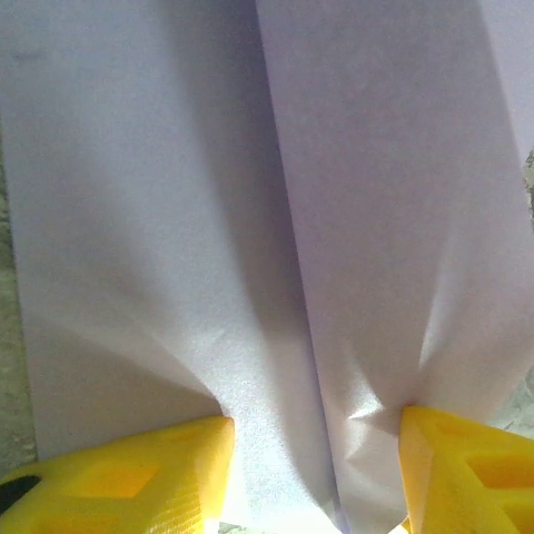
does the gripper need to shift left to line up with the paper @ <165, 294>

Yes.

